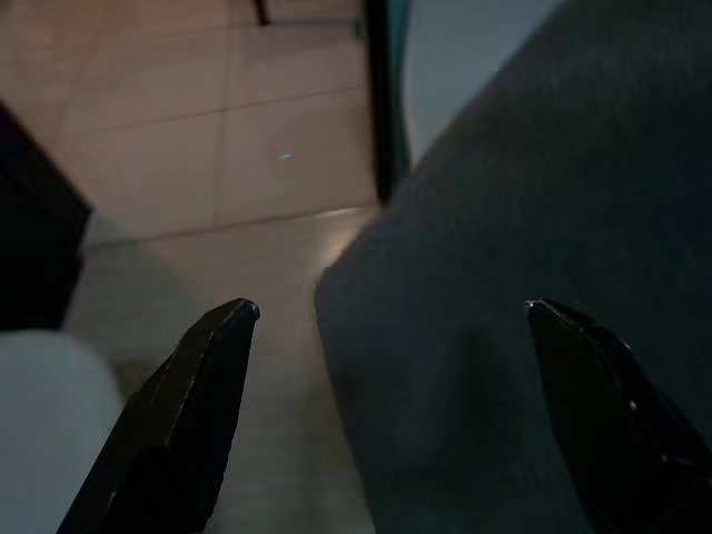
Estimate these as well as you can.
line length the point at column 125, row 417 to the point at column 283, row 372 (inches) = 31.2
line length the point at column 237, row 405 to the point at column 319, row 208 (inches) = 35.0
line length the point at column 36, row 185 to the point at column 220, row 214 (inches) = 13.8
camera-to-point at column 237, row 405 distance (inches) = 3.8
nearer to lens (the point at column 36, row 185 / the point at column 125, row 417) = point at column 125, row 417
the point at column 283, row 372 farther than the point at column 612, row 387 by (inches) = 30.0
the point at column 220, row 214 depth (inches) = 38.7
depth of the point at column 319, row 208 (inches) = 38.3
